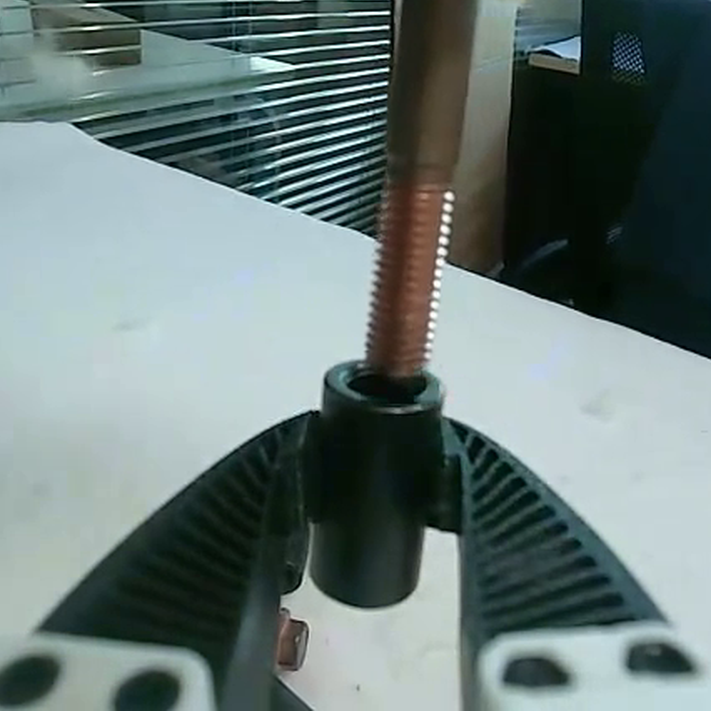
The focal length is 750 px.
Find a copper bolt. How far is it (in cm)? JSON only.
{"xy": [292, 635], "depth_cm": 24.0}
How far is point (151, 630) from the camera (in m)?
0.08
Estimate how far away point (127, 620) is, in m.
0.08
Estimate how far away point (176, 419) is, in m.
0.35
